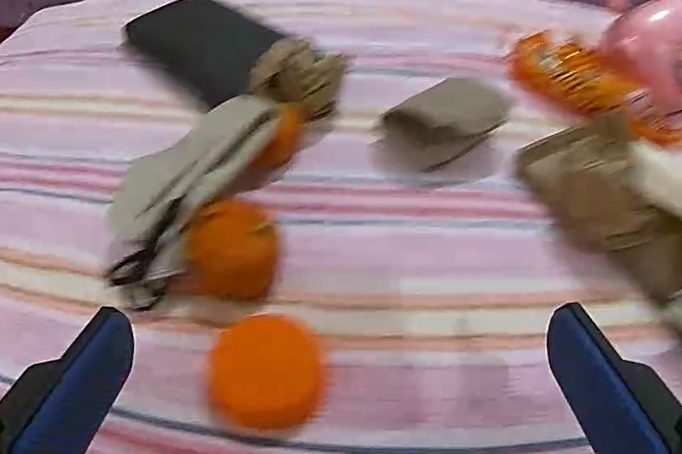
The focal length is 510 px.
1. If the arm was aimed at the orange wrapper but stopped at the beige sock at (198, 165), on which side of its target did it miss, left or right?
left
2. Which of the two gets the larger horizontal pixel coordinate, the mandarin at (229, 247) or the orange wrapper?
the orange wrapper
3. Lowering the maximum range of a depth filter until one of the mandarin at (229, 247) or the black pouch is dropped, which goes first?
the black pouch
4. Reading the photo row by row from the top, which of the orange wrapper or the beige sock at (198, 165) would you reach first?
the orange wrapper
